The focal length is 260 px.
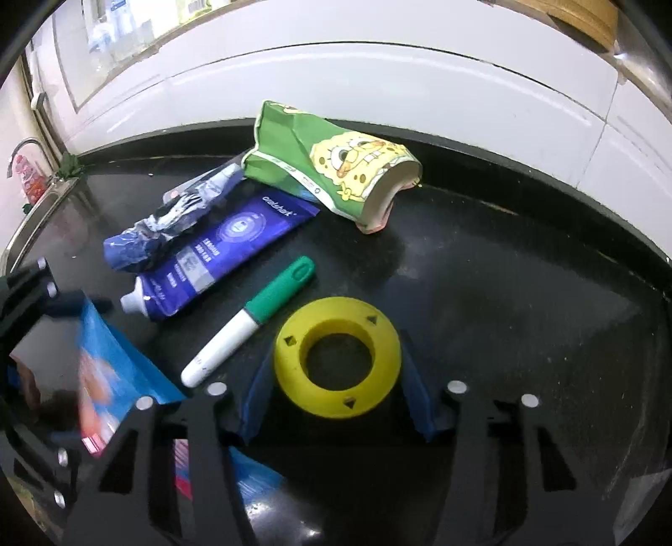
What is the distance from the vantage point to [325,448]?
100mm

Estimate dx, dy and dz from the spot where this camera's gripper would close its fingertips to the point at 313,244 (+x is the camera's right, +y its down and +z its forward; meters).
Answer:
(-0.018, -0.057, 0.038)

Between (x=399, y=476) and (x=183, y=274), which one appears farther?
(x=183, y=274)

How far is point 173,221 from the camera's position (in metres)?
0.157

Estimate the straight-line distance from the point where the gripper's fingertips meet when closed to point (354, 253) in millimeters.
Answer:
60

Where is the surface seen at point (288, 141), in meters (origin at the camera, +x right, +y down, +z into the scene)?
(-0.034, -0.092, 0.157)

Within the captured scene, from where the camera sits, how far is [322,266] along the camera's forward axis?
157mm

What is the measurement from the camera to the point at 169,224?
6.15 inches

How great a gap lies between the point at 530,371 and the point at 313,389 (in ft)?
0.397

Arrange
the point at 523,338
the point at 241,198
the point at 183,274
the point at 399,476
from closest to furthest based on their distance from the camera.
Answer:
the point at 399,476 < the point at 523,338 < the point at 183,274 < the point at 241,198

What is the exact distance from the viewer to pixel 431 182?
7.67 inches

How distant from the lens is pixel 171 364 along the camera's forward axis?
0.124 meters

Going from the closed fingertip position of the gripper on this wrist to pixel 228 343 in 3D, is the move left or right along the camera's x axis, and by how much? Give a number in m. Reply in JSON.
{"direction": "left", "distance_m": 0.057}

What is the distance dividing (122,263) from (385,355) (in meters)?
0.191

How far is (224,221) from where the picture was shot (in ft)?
0.568

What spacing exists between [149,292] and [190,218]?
0.067 metres

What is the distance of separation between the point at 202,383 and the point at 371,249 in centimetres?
12.8

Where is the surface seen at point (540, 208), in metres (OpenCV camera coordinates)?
(0.170, -0.056, 0.162)

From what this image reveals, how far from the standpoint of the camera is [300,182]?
0.161m

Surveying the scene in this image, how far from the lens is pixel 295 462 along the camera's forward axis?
3.79 inches

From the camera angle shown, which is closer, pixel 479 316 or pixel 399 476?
pixel 399 476

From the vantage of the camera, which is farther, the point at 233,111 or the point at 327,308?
the point at 233,111

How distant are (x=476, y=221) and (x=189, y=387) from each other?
8.64 inches

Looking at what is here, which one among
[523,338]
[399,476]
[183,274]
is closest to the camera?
[399,476]

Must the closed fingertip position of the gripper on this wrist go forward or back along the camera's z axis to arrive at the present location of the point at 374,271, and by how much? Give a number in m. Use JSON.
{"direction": "forward", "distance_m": 0.024}

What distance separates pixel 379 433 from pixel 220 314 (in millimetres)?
110

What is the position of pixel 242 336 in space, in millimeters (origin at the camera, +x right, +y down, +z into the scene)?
(-49, 31, 123)
